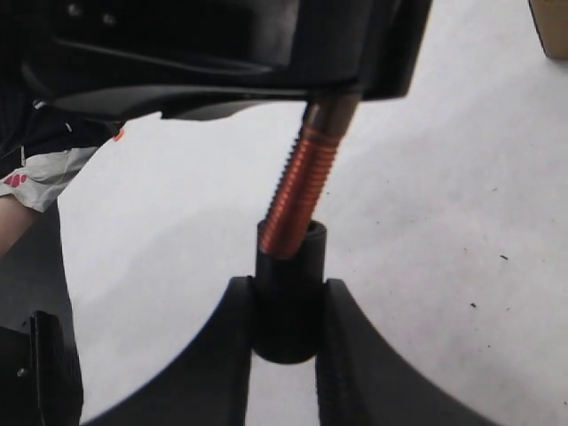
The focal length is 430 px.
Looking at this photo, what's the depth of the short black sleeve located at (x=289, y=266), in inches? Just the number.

4.1

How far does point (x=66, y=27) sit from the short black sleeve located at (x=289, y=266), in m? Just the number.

0.071

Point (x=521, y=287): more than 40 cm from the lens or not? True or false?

False.

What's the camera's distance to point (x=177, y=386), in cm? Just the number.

7.2

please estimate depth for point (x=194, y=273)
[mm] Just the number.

370

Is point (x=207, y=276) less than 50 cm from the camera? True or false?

True.

